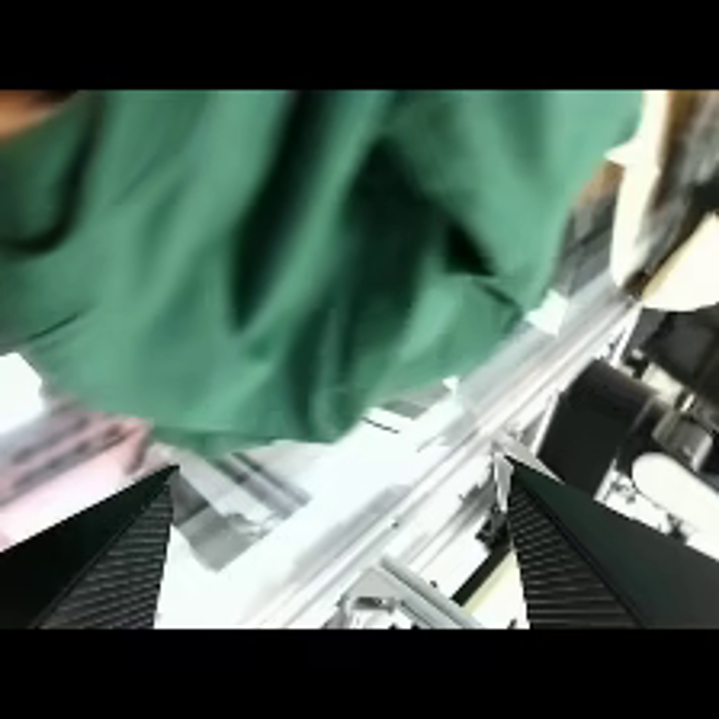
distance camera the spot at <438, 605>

48.9 cm

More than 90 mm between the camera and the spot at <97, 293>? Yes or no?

yes

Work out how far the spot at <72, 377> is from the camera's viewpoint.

23.5 cm

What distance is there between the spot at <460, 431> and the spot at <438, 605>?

14.8 cm

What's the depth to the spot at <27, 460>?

26.0 cm

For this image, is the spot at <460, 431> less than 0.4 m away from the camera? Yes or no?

no

